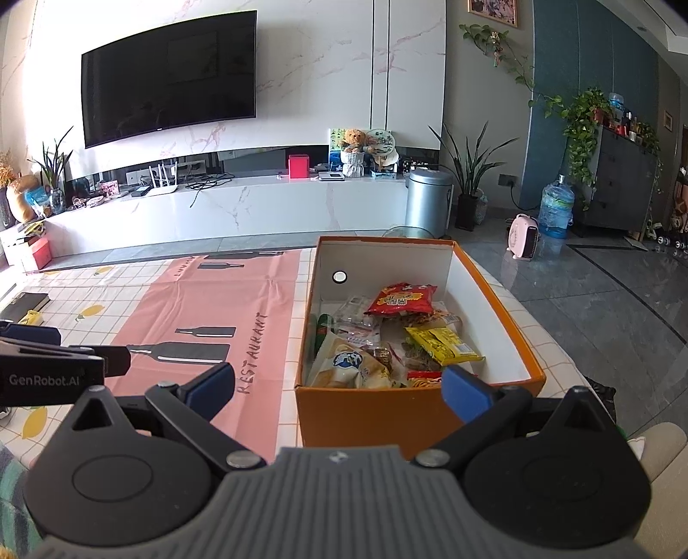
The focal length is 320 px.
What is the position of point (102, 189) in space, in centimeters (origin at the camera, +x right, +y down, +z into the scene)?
(-165.5, -69.9, 171.7)

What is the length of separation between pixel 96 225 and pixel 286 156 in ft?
4.34

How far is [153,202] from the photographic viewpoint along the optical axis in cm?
160.6

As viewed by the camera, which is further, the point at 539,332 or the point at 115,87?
the point at 115,87

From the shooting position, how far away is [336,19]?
1.40m

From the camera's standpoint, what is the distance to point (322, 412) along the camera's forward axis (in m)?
0.24

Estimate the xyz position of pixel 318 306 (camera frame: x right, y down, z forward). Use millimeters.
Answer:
(-30, 22, 434)

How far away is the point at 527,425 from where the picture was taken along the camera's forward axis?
78 millimetres

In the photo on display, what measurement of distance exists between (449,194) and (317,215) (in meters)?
0.75

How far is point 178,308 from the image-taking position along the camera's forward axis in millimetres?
500

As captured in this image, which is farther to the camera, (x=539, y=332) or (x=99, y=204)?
(x=99, y=204)

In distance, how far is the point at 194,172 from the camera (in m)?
1.80

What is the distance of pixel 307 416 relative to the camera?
241mm

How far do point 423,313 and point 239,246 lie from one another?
144.3 centimetres

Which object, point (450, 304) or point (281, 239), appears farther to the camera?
point (281, 239)

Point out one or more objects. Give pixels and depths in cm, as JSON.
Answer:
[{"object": "orange box", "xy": [387, 413], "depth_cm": 23.9}, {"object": "yellow packet", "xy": [443, 345], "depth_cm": 35.6}, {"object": "pale bag", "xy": [348, 366], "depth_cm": 29.9}, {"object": "red packet", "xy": [402, 300], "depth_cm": 42.9}]

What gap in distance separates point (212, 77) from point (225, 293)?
1579mm

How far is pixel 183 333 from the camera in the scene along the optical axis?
0.45 meters
